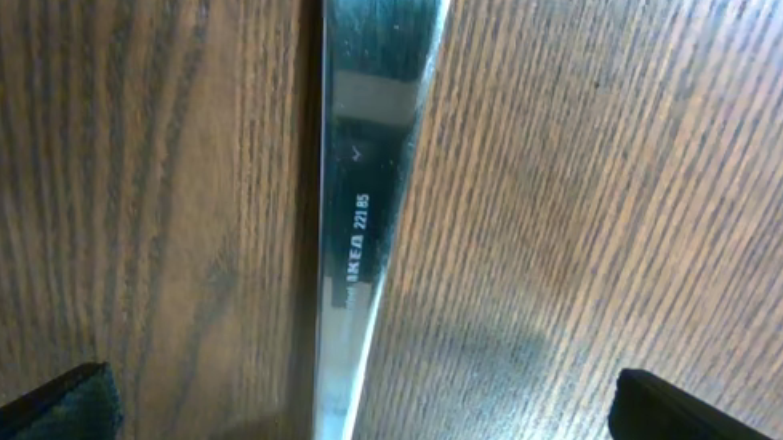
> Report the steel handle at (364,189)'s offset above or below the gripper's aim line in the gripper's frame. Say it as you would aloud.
Up by four centimetres.
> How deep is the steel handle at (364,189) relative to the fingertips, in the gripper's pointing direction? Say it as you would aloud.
One centimetre.
